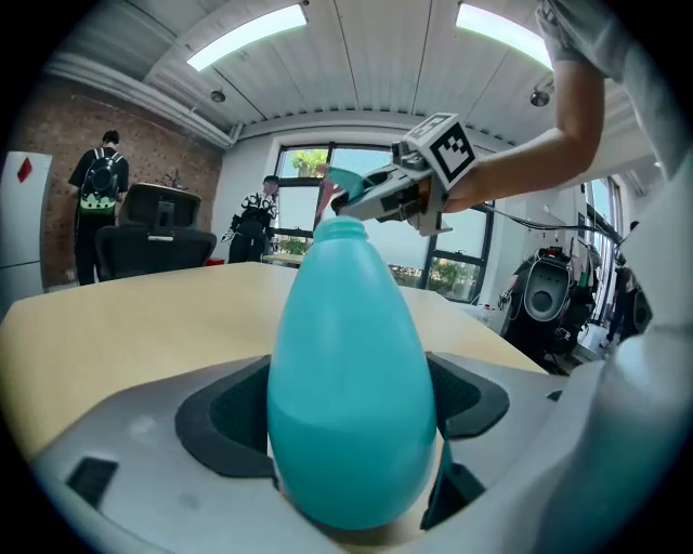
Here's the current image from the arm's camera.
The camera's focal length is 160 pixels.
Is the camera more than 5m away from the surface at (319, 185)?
No.
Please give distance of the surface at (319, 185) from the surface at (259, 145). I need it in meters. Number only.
1.3
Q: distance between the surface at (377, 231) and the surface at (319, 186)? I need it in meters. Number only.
1.2
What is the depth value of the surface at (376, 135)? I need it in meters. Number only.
1.9
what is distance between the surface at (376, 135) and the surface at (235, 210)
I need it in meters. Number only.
2.5
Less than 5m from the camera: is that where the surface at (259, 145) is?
Yes.
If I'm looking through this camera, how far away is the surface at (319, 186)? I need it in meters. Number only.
2.4
